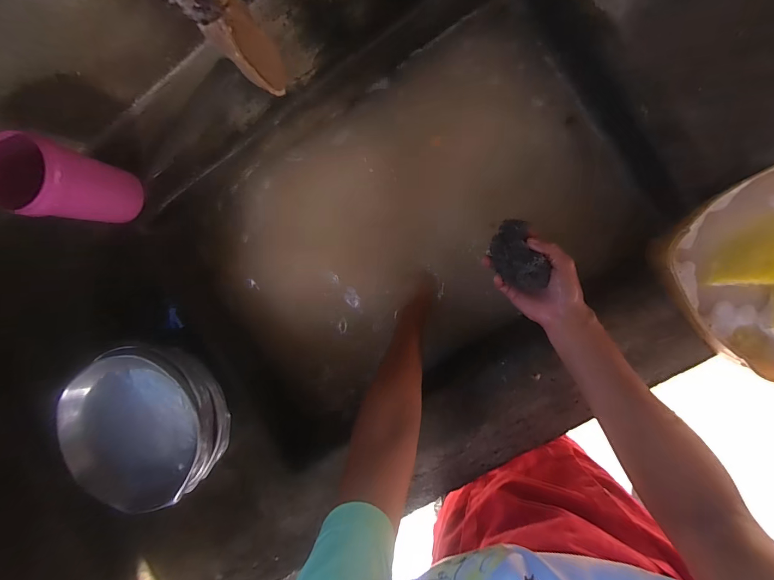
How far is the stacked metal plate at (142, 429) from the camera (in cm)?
48.6
